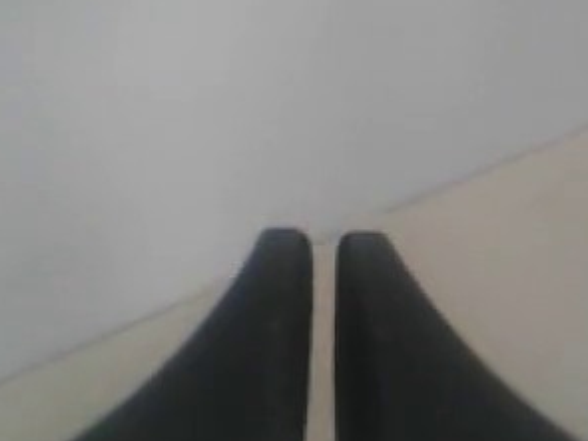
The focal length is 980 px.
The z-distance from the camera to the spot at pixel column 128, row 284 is 60.6 cm.
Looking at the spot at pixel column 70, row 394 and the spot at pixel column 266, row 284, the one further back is the spot at pixel column 70, row 394.
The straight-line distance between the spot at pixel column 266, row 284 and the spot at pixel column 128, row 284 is 51.4 cm.
